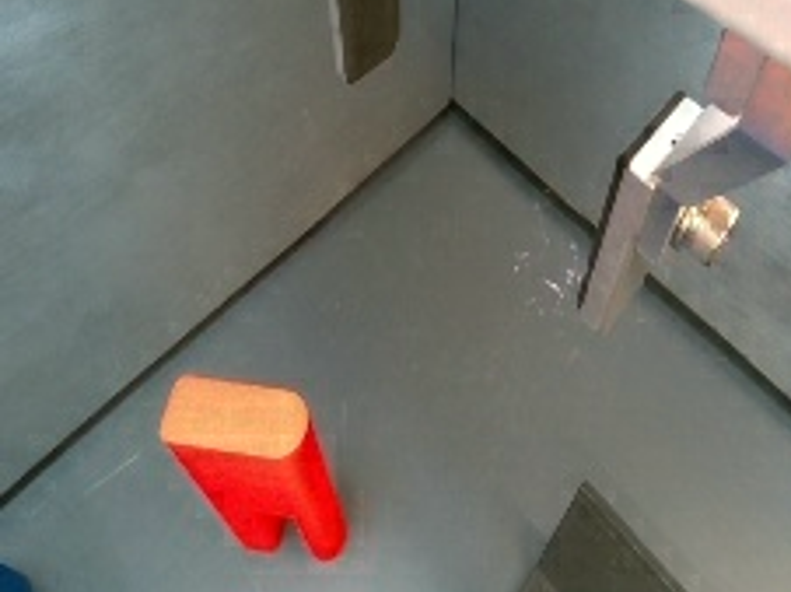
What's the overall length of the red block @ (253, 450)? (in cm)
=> It's 9.8 cm long.
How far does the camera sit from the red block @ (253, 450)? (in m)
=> That's 0.189 m.
